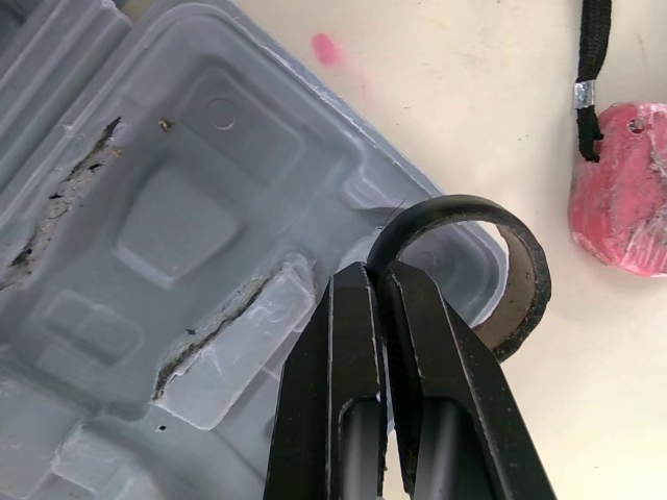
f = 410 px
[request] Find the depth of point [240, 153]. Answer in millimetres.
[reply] about 111 millimetres
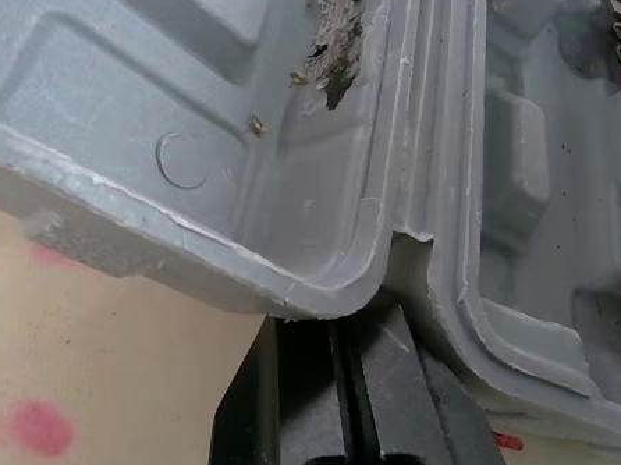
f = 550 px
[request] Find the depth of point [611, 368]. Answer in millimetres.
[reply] about 109 millimetres
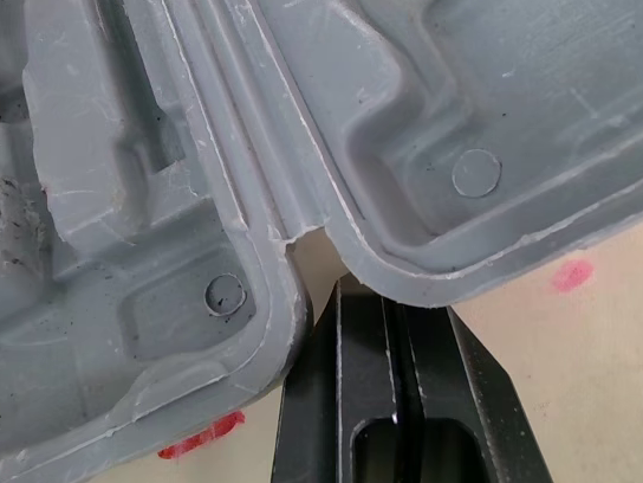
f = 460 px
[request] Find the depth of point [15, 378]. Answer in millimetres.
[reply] about 109 millimetres
